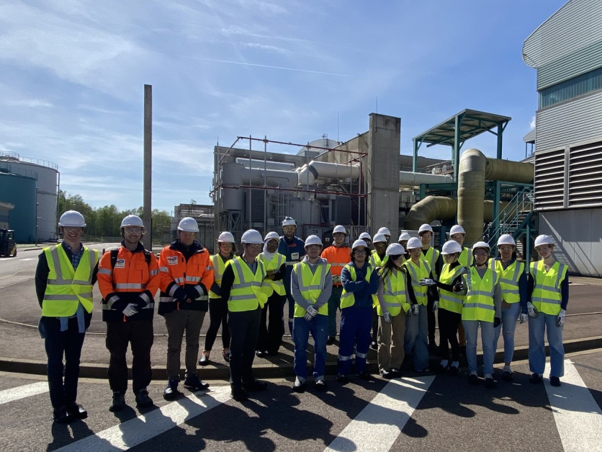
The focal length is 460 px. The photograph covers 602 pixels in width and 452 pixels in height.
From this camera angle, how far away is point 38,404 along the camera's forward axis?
533cm

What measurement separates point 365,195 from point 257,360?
17163mm

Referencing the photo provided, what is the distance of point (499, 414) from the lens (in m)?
4.49

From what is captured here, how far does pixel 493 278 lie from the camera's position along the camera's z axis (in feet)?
18.4

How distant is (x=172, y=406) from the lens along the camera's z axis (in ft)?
16.9

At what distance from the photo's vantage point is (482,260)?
5.64 m

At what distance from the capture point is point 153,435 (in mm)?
4393

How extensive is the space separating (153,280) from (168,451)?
1.88 m

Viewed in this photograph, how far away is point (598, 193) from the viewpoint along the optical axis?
17.1 metres

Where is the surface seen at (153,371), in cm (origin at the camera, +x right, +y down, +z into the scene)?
(-187, 189, 629)

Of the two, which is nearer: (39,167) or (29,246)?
(29,246)

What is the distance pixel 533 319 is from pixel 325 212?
733 inches

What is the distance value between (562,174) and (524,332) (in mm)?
14009

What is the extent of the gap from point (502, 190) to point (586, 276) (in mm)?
11002

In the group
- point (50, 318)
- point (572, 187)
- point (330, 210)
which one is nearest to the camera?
point (50, 318)

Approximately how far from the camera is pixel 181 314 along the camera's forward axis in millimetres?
5694

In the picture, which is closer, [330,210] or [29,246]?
[330,210]

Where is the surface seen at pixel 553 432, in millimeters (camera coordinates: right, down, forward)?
(2339, 1921, 3985)

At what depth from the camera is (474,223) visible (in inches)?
889

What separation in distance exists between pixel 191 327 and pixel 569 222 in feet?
59.8

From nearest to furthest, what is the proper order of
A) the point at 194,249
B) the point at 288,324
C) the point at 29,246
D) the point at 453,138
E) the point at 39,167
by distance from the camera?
the point at 194,249, the point at 288,324, the point at 453,138, the point at 29,246, the point at 39,167

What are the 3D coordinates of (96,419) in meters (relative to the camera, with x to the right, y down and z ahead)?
(-1.98, 1.91, 4.87)

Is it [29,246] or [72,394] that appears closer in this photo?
[72,394]
